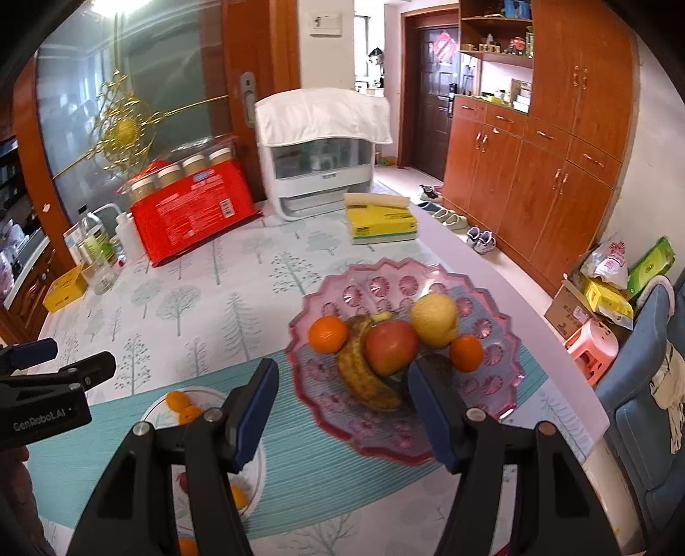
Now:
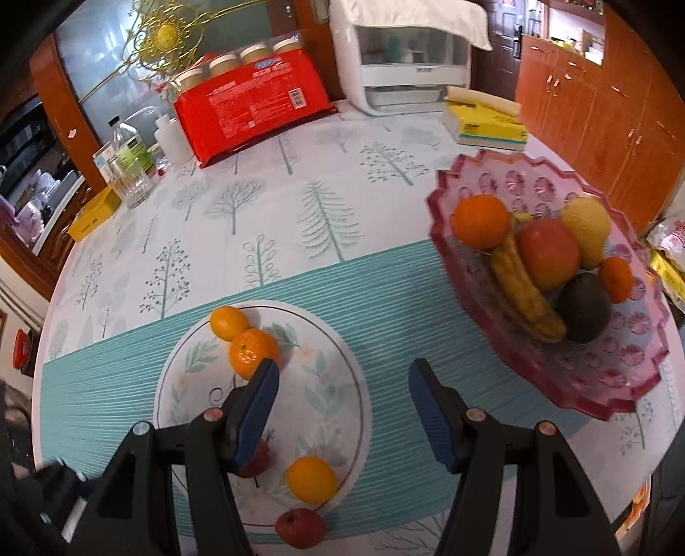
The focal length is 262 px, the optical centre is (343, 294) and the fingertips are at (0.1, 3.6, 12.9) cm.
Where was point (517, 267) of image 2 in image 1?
[355, 364]
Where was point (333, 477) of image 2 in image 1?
[245, 498]
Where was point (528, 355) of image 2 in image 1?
[358, 423]
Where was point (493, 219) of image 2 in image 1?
[330, 334]
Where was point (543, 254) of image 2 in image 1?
[380, 350]
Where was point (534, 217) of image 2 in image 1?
[392, 314]
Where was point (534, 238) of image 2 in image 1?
[376, 338]
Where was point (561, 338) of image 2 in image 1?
[397, 408]
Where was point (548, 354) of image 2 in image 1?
[386, 419]
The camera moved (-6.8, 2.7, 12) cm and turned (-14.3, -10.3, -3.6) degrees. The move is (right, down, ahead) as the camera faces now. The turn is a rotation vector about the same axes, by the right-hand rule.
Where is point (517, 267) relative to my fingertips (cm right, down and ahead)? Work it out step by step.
Same point in image 1: (355, 364)
Lens distortion: too large to triangulate
Depth by eye: about 16.5 cm
Right of the camera: about 13.1 cm
Down from the camera: about -2.0 cm
From the fingertips = (right, down, depth) - fingertips = (13.1, -2.0, 16.5) - (0.1, 3.6, 12.9) = (13.0, -5.6, 3.6) cm
Is that point where the fingertips would close? no
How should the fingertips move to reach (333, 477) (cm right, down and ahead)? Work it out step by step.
Same point in image 1: (245, 498)
Lens distortion: too large to triangulate
Depth by eye: about 13.8 cm
Right of the camera: about -0.6 cm
Down from the camera: about 11.8 cm
From the fingertips = (right, down, depth) - fingertips = (-0.6, 11.8, 13.8) - (0.1, 3.6, 12.9) = (-0.7, 8.2, 0.9) cm
Is that point where the fingertips would close? no
